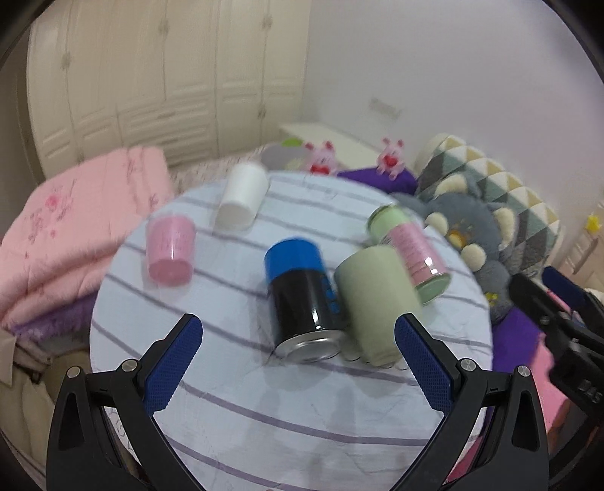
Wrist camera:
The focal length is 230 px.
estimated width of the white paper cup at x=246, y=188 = 2.2 inches
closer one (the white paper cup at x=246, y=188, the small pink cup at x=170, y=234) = the small pink cup
